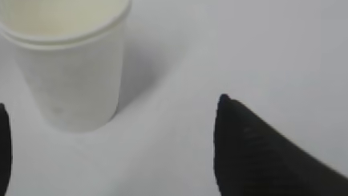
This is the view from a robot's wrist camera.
Question: how far sideways is the cup near x=63, y=42 from the tool tip
Measure in meters. Leave out the unit. Count right as positive.
Answer: -0.023

Question: What distance along the pointing axis separates the jaws from the cup near x=63, y=42 (meters)? Leave out the unit.
Answer: 0.076

